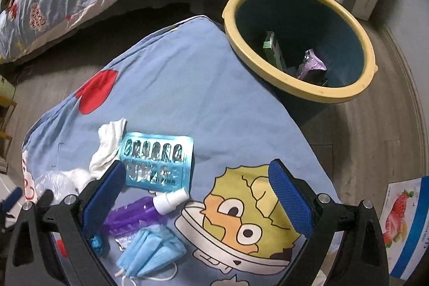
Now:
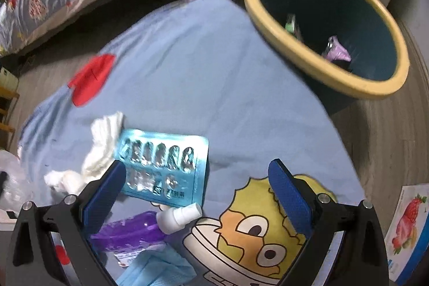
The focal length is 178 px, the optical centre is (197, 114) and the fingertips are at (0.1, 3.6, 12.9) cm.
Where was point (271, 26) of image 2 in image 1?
[243, 48]
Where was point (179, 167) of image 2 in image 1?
[171, 160]
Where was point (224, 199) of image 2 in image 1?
[207, 185]
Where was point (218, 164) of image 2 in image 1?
[201, 157]
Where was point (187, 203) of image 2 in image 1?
[178, 188]
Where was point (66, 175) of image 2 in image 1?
[73, 172]
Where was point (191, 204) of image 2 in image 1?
[181, 189]
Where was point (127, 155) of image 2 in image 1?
[129, 152]
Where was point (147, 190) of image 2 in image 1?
[145, 179]
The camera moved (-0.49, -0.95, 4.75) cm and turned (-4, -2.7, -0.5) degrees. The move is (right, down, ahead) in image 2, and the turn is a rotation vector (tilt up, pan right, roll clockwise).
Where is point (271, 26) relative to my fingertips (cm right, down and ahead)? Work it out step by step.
Match in image 1: (243, 48)
Lens distortion: too large to triangulate
Estimated depth ≈ 14.7 cm
Right of the camera ≈ 7.3 cm
Down from the camera ≈ -8.5 cm
From the fingertips = (right, down, depth) - fingertips = (7.3, -8.5, 14.7) - (0.1, 3.6, 12.9) = (7.2, -12.1, 1.8) cm
If I closed now, would that point be between the fingertips? no
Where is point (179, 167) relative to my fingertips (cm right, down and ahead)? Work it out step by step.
Match in image 1: (171, 160)
Lens distortion: small
Without the rotation = (171, 160) rotated by (4, 2.7, 0.5) degrees = (180, 147)
Shift in y = 147 - 167 = -20 px
Pixels from centre = 147 - 114 = 33 px
Depth = (focal length × move down - pixels from centre × move ahead) / shift = (178 × (-0.95) - 33 × 4.75) / (-20) = (-169.1 - 156.75) / (-20) = -325.85 / (-20) = 16.3 cm
Right of the camera ≈ -1.7 cm
Down from the camera ≈ 5.1 cm
From the fingertips = (right, down, depth) - fingertips = (-1.7, 5.1, 16.3) - (0.1, 3.6, 12.9) = (-1.8, 1.5, 3.4) cm
If I closed now, would that point be between the fingertips? no
